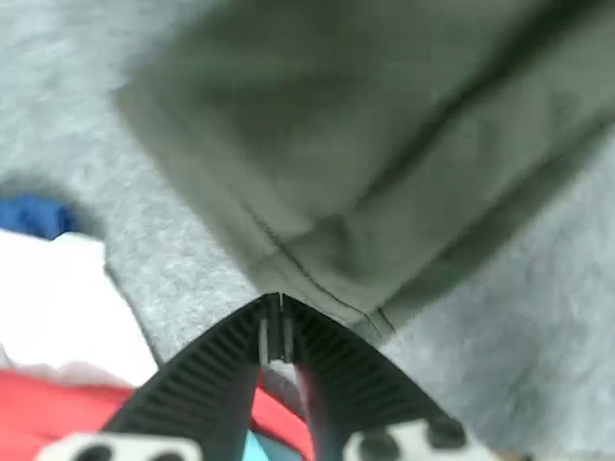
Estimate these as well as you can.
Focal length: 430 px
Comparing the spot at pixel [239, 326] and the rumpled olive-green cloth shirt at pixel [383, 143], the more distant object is the rumpled olive-green cloth shirt at pixel [383, 143].
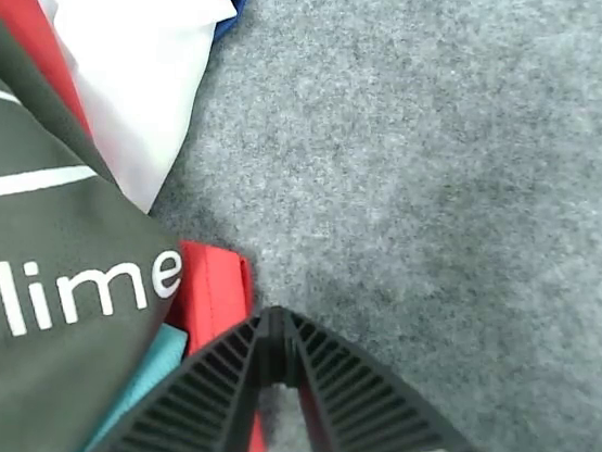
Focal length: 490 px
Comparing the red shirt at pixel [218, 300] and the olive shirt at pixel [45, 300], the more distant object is the red shirt.
